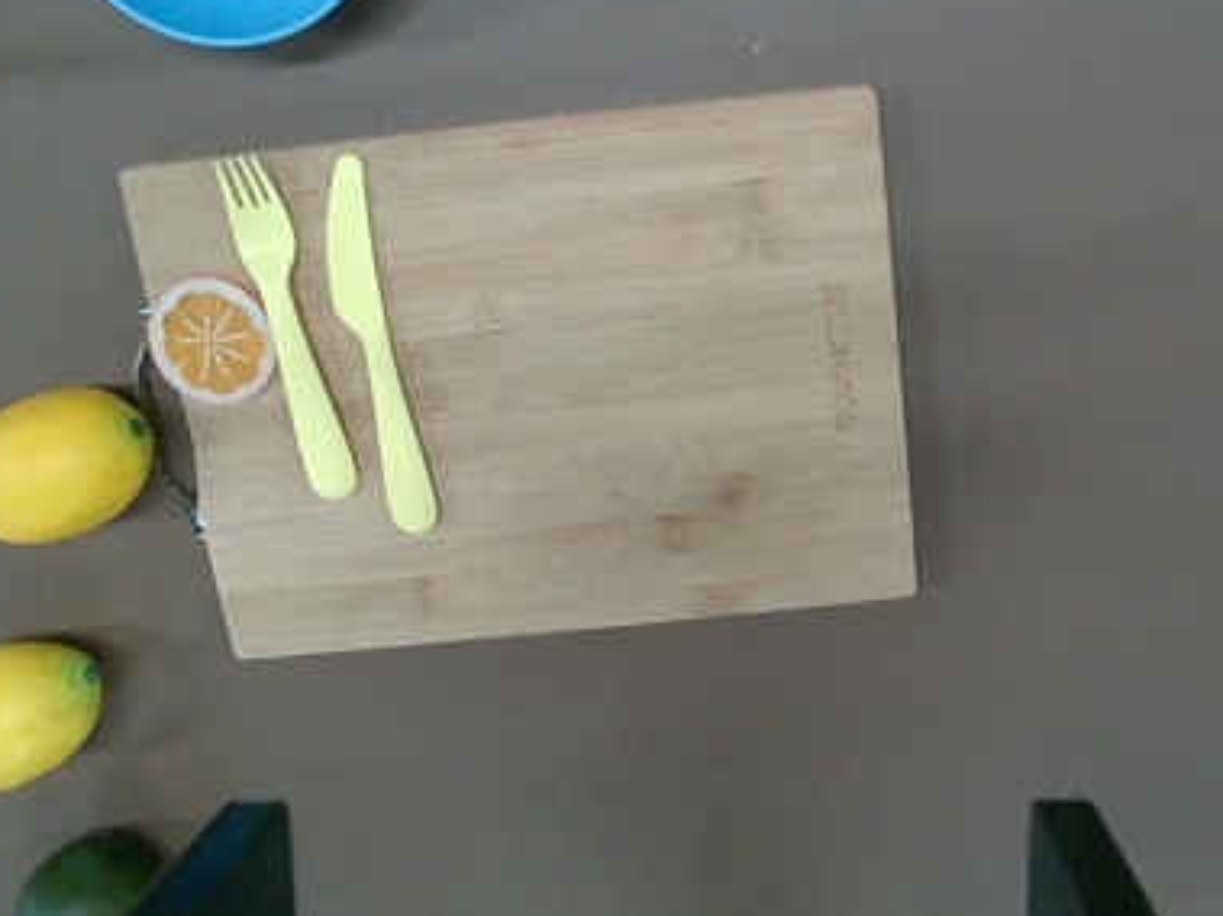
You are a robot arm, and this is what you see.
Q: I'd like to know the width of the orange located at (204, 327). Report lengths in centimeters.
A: Best guess: 5.4 cm.
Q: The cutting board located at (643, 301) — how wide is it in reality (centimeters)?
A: Best guess: 32.2 cm.
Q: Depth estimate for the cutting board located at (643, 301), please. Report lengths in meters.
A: Close to 0.552 m.
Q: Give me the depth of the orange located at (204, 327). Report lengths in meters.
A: Around 0.551 m.
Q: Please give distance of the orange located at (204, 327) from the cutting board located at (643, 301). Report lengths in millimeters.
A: approx 195 mm
